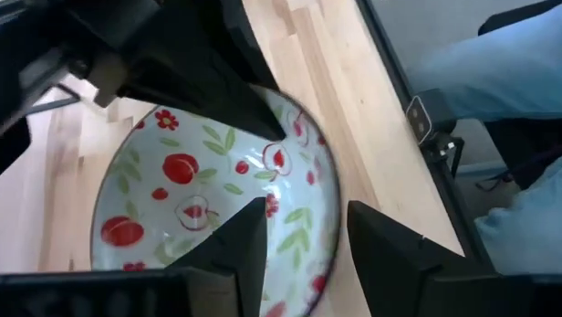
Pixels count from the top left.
Seen from the camera, point column 269, row 44 lies further off than point column 359, row 132 by about 8.2cm.
The z-distance from the camera to point column 244, row 86 is 12.4cm.
The distance between the lens and point column 68, row 68 is 10.5cm.
The image puts point column 431, row 109 at a depth of 29.7cm.
